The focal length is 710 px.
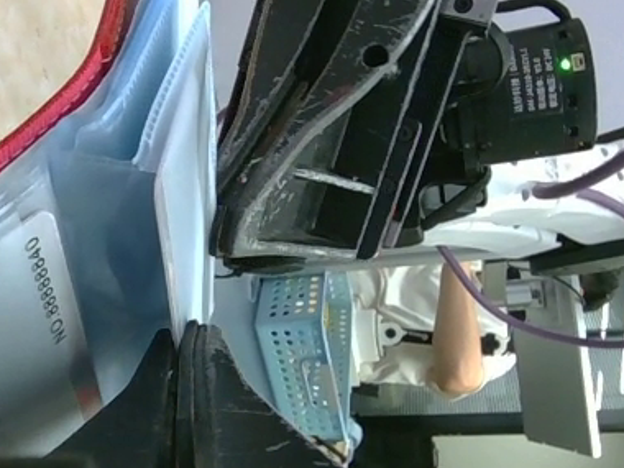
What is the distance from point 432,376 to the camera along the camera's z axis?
1505 millimetres

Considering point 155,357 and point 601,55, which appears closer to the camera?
point 155,357

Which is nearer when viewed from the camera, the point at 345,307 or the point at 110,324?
the point at 110,324

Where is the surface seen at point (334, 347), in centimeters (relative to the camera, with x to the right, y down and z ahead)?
(2.7, 16.0, 101.8)

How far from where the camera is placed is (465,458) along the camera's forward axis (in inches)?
205.39

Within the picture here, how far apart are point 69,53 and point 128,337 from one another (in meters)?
0.355

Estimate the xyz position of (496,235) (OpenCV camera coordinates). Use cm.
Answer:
(12.2, 0.1, 50.8)

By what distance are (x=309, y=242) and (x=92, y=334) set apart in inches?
4.20

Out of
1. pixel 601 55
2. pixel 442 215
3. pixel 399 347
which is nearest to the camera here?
pixel 442 215

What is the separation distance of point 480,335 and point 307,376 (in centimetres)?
67.9

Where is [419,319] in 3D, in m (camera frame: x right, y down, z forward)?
(0.220, 0.182, 1.566)

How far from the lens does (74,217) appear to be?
12.0 centimetres

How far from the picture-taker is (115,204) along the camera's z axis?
0.120m

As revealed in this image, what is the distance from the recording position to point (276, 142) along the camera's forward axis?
0.649ft

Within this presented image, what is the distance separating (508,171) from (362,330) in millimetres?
1105

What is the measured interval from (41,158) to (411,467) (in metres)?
5.492

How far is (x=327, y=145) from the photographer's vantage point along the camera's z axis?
233 mm

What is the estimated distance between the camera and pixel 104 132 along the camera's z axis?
0.120 metres

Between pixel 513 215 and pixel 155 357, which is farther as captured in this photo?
pixel 513 215

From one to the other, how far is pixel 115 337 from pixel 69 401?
0.015 metres

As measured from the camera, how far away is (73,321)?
0.412 feet

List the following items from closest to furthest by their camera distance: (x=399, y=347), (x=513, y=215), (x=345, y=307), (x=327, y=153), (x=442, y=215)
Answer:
(x=327, y=153)
(x=442, y=215)
(x=513, y=215)
(x=345, y=307)
(x=399, y=347)

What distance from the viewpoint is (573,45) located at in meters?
0.305
